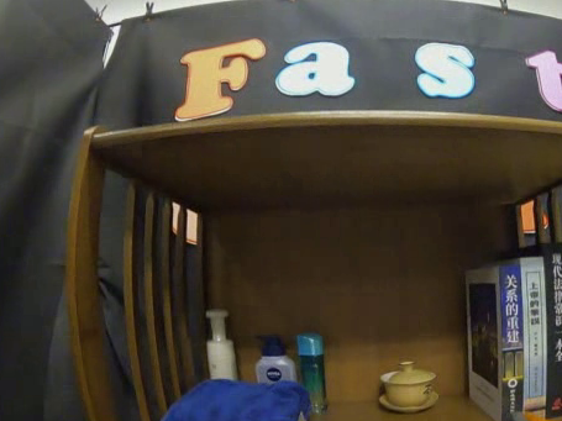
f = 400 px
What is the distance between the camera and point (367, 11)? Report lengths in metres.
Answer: roughly 1.278 m
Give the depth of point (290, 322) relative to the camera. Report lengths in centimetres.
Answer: roughly 68.9 cm
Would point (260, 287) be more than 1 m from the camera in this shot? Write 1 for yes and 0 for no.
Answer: 0
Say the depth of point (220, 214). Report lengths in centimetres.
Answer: roughly 75.3 cm
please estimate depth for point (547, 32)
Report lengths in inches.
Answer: roughly 48.6 in
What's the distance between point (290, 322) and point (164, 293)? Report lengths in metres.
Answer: roughly 0.244 m
